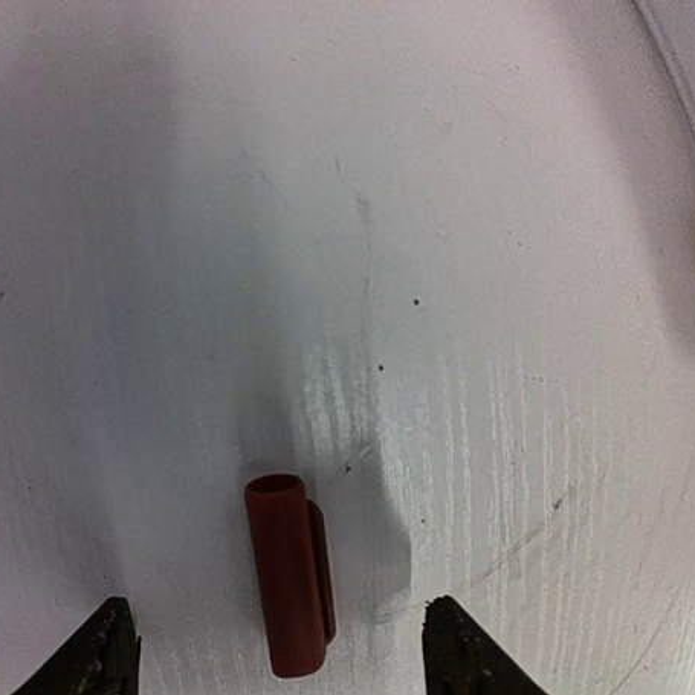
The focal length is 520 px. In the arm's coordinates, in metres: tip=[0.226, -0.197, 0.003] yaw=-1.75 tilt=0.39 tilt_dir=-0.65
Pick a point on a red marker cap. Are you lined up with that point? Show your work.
Red marker cap: at (289, 573)
Where the gripper would land: (287, 618)
Error right in the picture ≈ 0.000 m
Error up in the picture ≈ 0.011 m
Picture right, in the arm's axes = (cos(yaw), sin(yaw)) = (cos(-1.75), sin(-1.75)) = (-0.178, -0.984)
Picture up, in the arm's axes = (-sin(yaw), cos(yaw)) = (0.984, -0.178)
Move = error right · picture right + error up · picture up = 0.000 · (-0.178, -0.984) + 0.011 · (0.984, -0.178) = (0.011, -0.002) m
Target = tip + move = (0.226, -0.197) + (0.011, -0.002) = (0.237, -0.199) m
Distance to move = √(0.011² + (-0.002)²) = 0.011 m
Lined up (within 0.02 m)? 0.011 < 0.02, so yes
